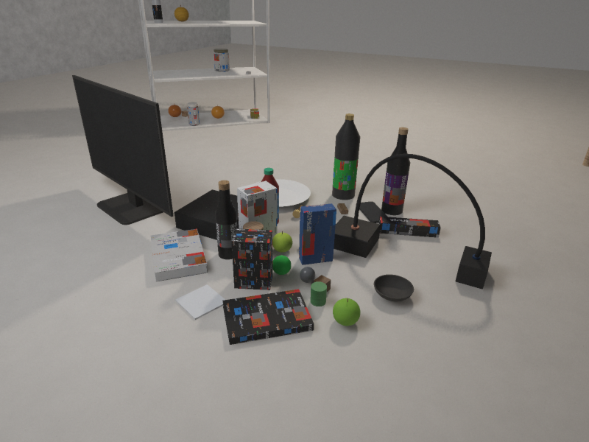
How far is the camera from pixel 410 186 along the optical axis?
1.731 meters

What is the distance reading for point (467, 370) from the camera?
0.890m

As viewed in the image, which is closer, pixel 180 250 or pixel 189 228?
pixel 180 250

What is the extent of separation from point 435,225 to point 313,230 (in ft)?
1.444

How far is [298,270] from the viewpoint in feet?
3.923

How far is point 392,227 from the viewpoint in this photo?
1371 millimetres

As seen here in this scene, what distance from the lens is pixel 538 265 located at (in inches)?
48.84

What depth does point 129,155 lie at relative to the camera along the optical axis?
1.370 meters

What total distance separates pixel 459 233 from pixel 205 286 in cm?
83.1

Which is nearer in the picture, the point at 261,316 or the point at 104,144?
the point at 261,316

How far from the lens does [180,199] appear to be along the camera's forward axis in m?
1.584

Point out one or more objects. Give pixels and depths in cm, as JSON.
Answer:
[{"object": "box", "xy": [258, 205], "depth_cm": 124.2}, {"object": "bowl", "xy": [393, 287], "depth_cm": 112.9}, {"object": "ball", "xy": [307, 275], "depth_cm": 112.1}]

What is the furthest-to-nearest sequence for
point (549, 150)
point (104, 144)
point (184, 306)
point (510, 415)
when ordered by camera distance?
1. point (549, 150)
2. point (104, 144)
3. point (184, 306)
4. point (510, 415)

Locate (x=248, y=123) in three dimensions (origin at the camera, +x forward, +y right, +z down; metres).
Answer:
(2.465, -0.267, -0.566)

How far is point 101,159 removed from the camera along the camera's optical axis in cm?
155.3

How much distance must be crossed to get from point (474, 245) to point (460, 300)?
305mm

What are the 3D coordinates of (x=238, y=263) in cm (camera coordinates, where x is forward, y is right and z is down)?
(108.0, -14.3, 10.8)

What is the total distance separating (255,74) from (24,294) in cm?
173.2
